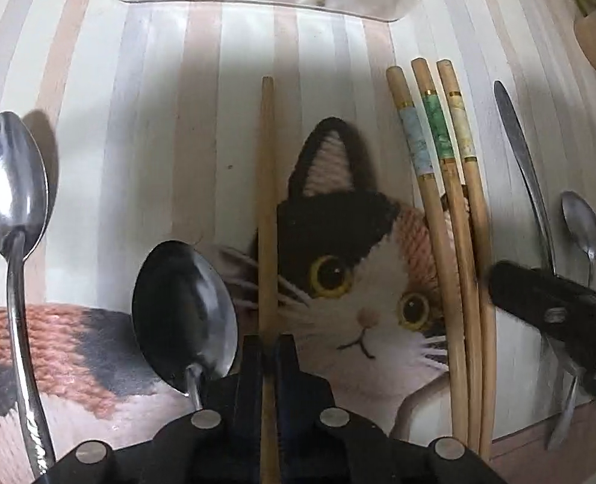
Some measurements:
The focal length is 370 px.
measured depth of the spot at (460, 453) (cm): 6.4
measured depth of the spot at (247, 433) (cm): 7.1
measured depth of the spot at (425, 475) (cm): 6.2
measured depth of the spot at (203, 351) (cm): 11.6
